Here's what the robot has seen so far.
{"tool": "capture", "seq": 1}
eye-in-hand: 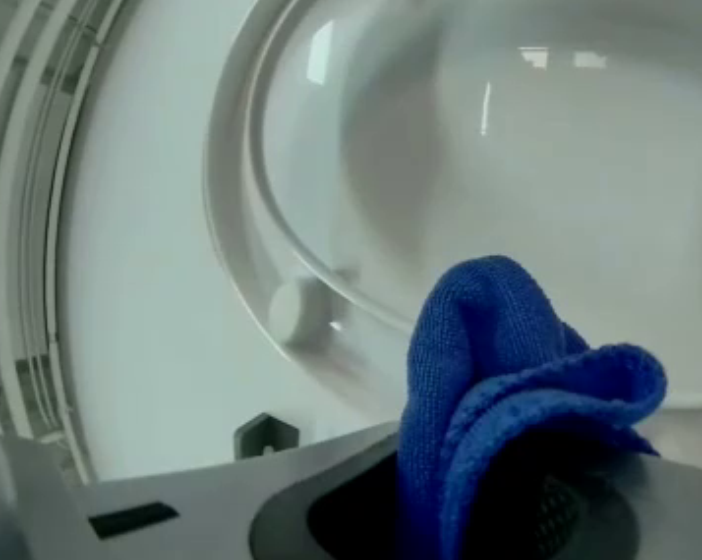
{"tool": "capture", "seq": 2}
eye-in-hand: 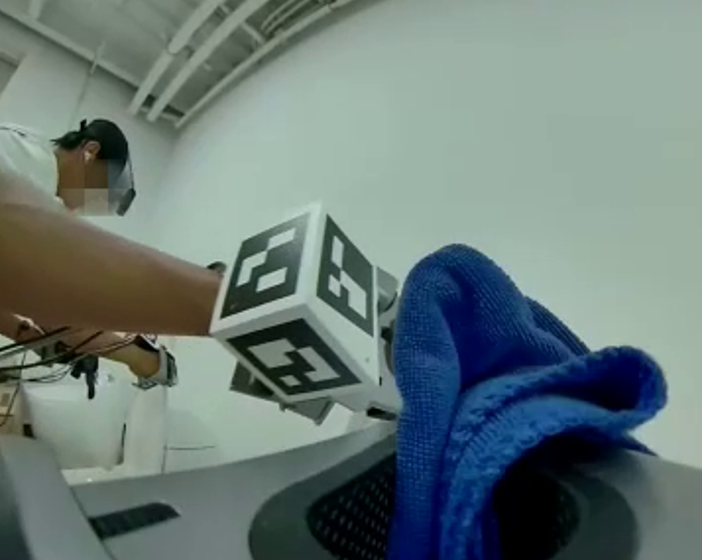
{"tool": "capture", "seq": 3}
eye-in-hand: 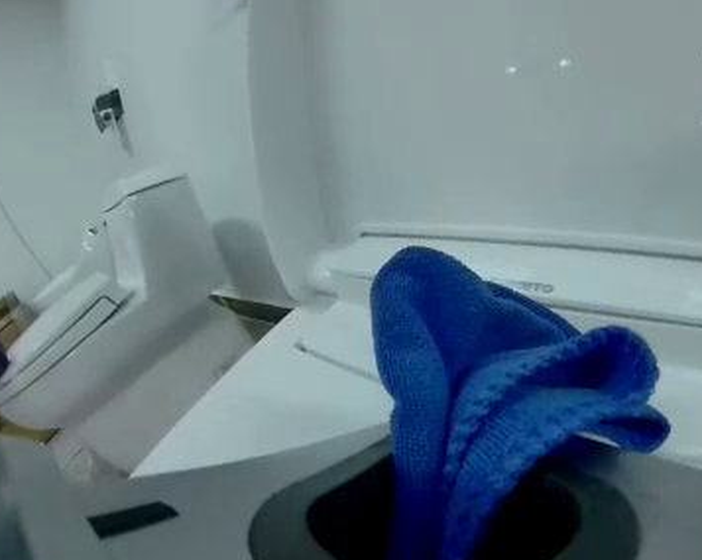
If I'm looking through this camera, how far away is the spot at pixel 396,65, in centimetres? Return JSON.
{"estimate_cm": 17.2}
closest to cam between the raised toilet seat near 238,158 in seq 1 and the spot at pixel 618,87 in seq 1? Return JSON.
{"estimate": "spot at pixel 618,87 in seq 1"}
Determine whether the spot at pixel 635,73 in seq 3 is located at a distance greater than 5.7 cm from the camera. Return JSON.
{"estimate": true}
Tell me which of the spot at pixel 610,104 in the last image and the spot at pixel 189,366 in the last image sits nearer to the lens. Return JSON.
{"estimate": "spot at pixel 610,104 in the last image"}
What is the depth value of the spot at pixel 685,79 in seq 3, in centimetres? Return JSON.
{"estimate_cm": 6.0}
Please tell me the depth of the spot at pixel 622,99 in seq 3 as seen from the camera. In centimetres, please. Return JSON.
{"estimate_cm": 8.7}
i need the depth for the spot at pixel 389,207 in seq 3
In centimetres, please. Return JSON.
{"estimate_cm": 21.5}
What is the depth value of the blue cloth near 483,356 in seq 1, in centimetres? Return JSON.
{"estimate_cm": 8.5}
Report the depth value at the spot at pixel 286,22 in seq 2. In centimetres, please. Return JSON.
{"estimate_cm": 161.3}
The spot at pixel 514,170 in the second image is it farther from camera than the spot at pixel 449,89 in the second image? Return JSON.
{"estimate": false}
